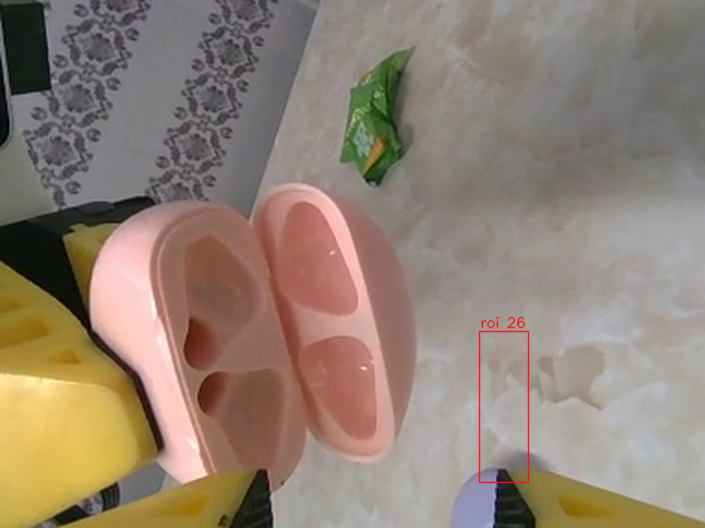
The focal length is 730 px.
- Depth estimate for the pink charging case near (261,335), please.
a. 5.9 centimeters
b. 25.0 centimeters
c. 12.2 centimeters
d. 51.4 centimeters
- c.
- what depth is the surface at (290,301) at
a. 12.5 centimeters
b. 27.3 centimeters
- a.
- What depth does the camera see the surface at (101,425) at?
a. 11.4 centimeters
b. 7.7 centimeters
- a.
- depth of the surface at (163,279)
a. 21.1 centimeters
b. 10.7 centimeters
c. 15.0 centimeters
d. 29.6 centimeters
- b.
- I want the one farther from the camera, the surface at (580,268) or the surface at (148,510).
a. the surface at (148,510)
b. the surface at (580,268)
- b.
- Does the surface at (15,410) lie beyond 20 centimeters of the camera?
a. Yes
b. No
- b.
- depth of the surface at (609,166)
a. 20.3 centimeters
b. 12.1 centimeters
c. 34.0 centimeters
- c.
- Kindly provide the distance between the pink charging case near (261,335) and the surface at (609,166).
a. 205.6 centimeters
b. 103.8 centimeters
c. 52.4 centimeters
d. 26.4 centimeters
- d.
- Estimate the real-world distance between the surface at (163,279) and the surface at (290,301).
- 2.5 centimeters
